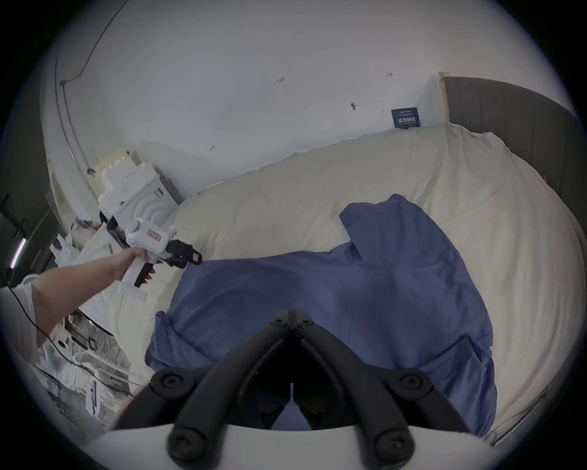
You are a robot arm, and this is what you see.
- farther from camera: the surface at (157, 322) than the surface at (201, 228)? Return JSON.
- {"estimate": false}
- How far away from the viewer does the surface at (416, 297) sit? Give it in centimeters. Return JSON.
- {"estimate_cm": 19.3}
- Camera-to-surface at (279, 157) range? Give it in centimeters. Return JSON.
- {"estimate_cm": 107.7}
- Give the depth of the surface at (360, 124) relative to the camera. Give it in centimeters. Return JSON.
- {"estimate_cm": 84.2}
